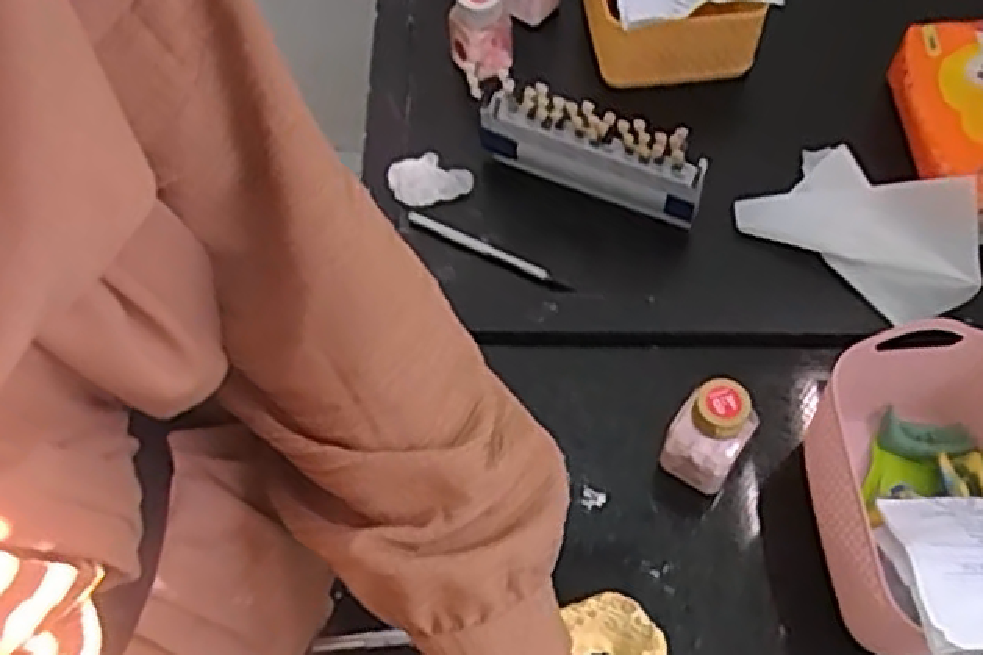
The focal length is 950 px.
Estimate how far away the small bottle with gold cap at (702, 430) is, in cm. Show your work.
Opposite edges: (739, 382), (681, 483)
Actual size ≈ 6.5 cm
Size in pixels = √((739 − 681)² + (483 − 382)²) = 116 px
Depth = focal length × actual size ÷ size in pixels = 950 × 6.5 ÷ 116 = 53.2 cm
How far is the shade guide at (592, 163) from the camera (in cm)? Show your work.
Opposite edges: (479, 111), (703, 186)
Actual size ≈ 17.1 cm
Size in pixels = √((703 − 479)² + (186 − 111)²) = 236 px
Depth = focal length × actual size ÷ size in pixels = 950 × 17.1 ÷ 236 = 68.8 cm
